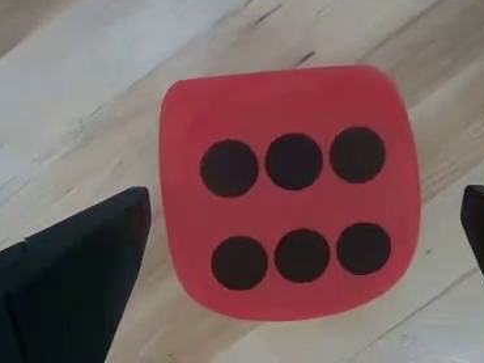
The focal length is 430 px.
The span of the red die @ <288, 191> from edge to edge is 0.076 m.
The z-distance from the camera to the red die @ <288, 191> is 0.124 m.
